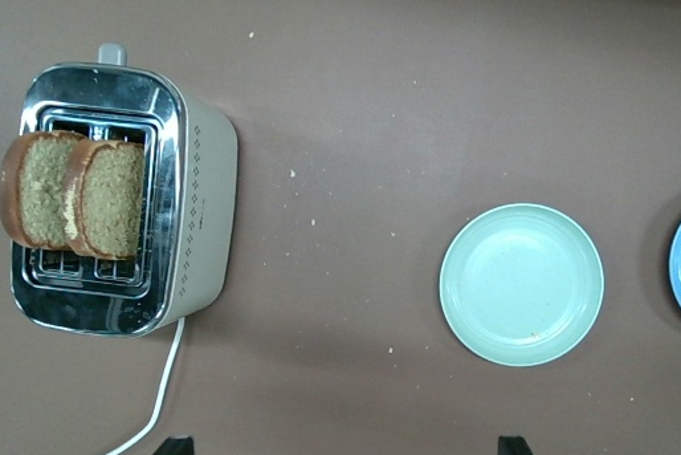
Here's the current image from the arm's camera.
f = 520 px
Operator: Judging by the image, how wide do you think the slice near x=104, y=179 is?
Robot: 7.1 cm
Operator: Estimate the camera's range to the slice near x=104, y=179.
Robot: 44.3 cm
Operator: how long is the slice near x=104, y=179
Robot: 10.2 cm
